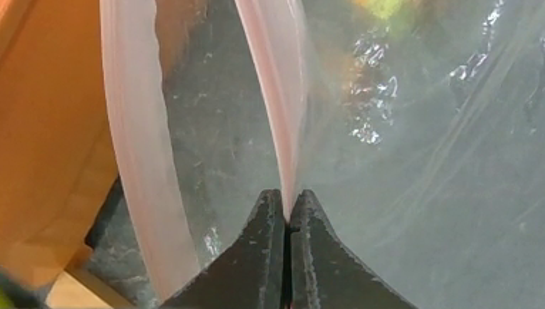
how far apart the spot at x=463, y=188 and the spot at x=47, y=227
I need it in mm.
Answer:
Roughly 235 mm in a straight line.
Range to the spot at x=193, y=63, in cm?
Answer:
34.5 cm or so.
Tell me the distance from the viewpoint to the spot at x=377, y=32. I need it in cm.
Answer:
Approximately 32.3 cm.
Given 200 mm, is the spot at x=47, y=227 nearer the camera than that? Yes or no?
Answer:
No.
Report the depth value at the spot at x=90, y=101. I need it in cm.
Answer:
Somewhere near 34.4 cm.
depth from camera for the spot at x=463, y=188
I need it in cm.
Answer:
Approximately 31.8 cm.
